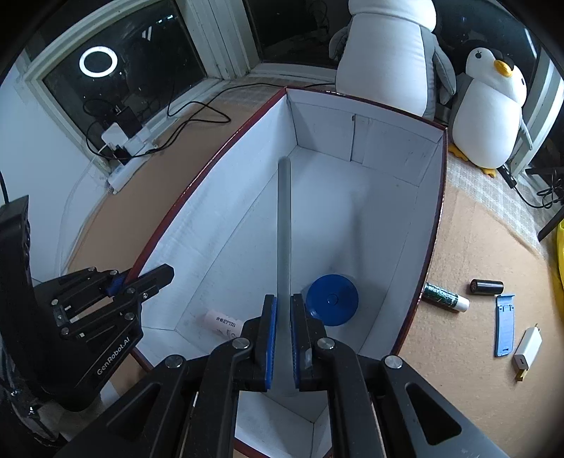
The camera sees the green tube at (x=445, y=295) at a depth of 17.2 cm.
The depth of the blue lid at (x=331, y=303) is 19.4 cm.
In this image, the depth of the white box at (x=398, y=148) is roughly 20.9 cm.
The distance between the lens and the grey spoon at (x=284, y=226) is 13.5 cm.
The image puts point (x=323, y=369) at a depth of 6.9 cm.
The actual distance between the green tube at (x=445, y=295) and the grey spoon at (x=284, y=226) is close to 17.9 cm.
The estimated distance from the white box at (x=398, y=148) to the blue lid at (x=331, y=303) is 18.9 cm.
